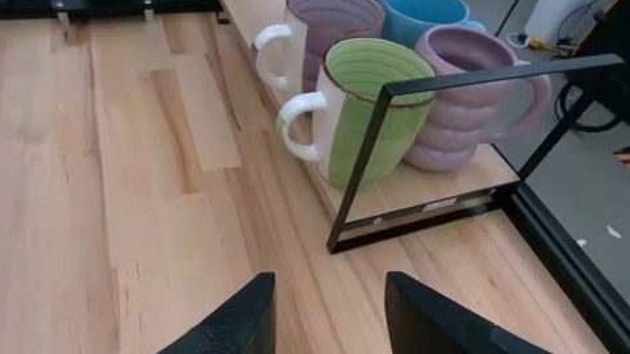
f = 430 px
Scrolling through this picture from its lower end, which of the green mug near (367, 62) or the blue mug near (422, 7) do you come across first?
the green mug
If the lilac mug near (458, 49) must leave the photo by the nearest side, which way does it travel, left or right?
right
